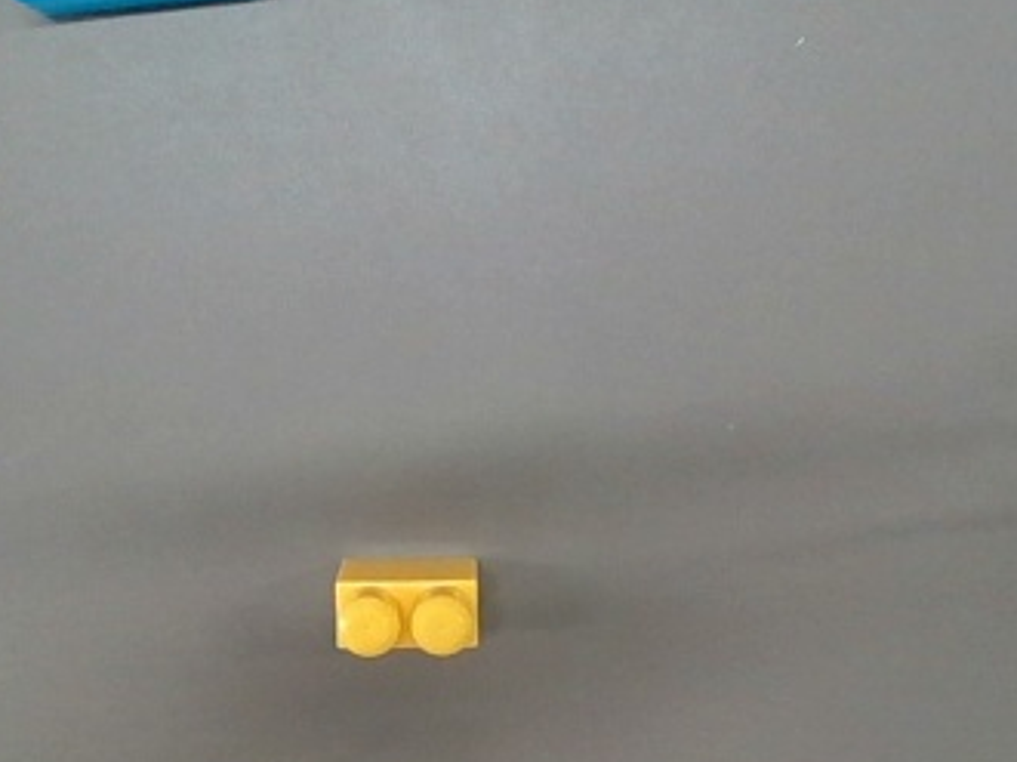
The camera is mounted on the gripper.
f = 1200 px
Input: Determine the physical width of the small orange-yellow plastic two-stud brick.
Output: I'd put it at 4.0cm.
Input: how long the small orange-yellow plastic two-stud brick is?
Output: My estimate is 5.9cm.
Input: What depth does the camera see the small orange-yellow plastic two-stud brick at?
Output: I'd estimate 51.5cm.
